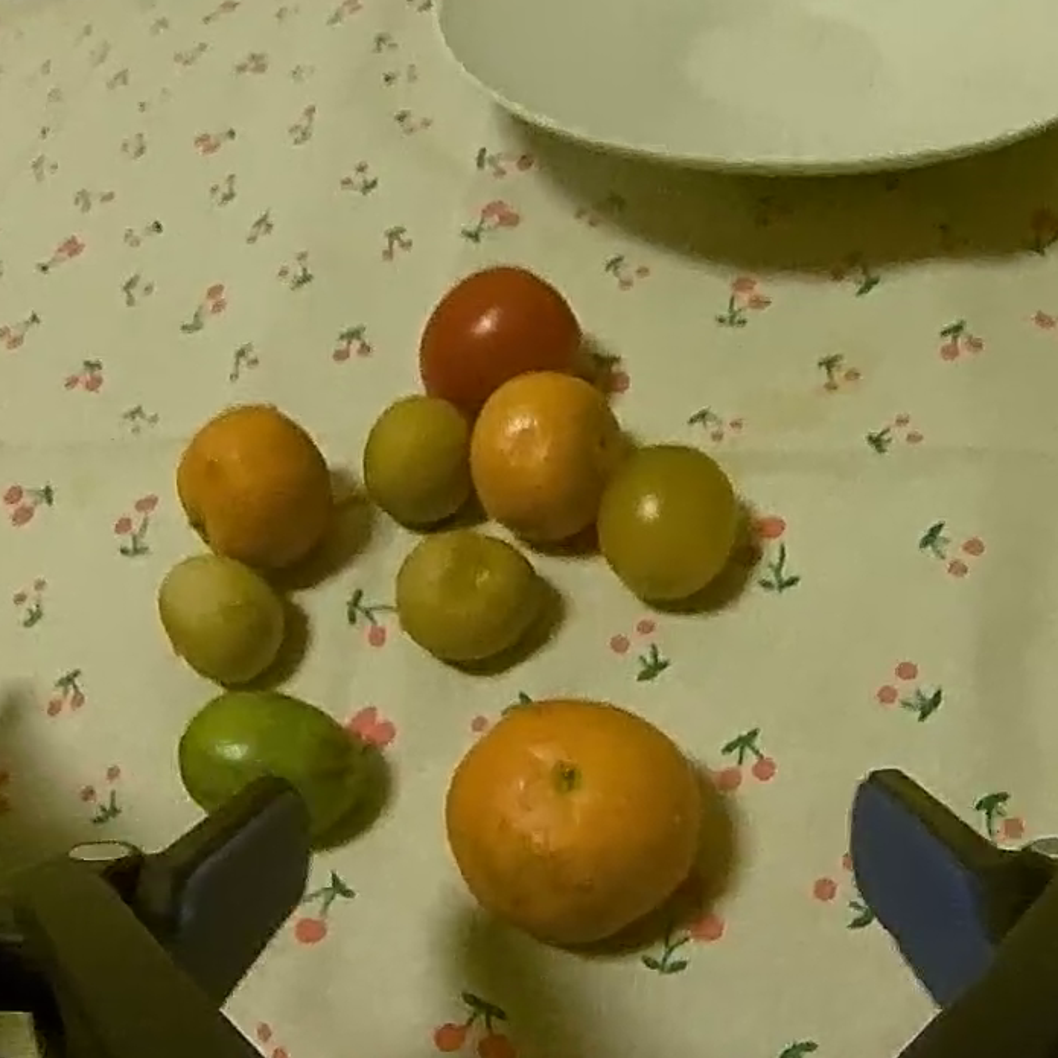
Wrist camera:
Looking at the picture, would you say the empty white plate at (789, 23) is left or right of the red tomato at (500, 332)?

right

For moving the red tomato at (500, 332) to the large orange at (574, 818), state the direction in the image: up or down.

down

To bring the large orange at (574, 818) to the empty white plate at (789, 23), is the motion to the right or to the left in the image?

right

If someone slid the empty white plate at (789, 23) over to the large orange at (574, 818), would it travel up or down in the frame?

down

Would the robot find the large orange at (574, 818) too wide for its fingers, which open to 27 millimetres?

yes

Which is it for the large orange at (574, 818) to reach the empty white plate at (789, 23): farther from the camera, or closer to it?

farther

